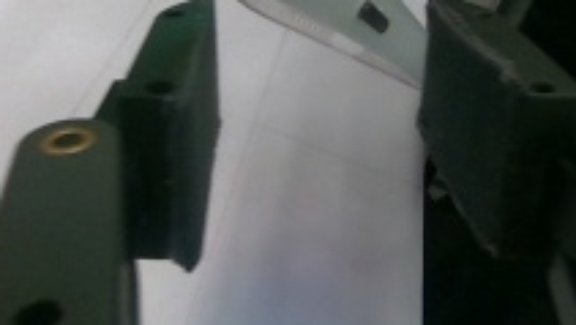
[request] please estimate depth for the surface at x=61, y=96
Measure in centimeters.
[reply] 31.2 cm
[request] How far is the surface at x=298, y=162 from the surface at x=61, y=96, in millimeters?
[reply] 134 mm
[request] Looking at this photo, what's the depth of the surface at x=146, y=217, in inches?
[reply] 3.5 in
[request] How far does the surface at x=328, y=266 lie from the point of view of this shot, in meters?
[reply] 0.303 m
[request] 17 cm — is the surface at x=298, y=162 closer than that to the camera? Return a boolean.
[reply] false
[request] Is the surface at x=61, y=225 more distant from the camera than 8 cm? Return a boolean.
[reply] false
